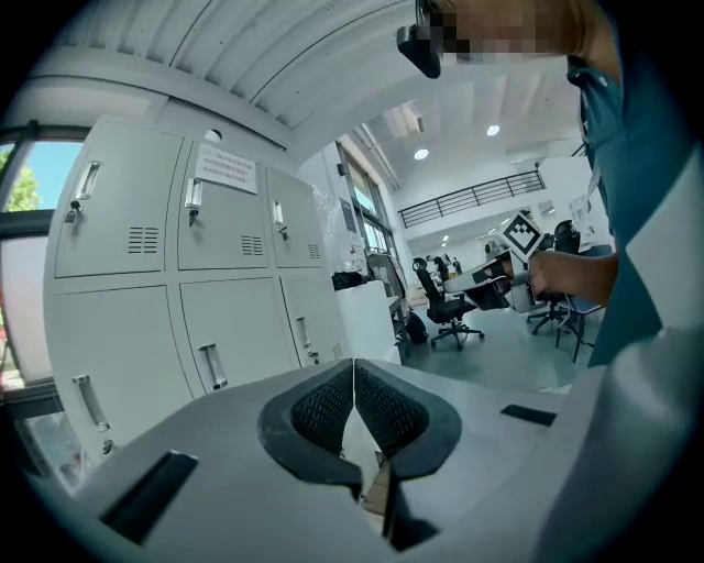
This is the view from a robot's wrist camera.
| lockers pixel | (209, 285) |
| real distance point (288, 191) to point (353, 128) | 126.5 cm |
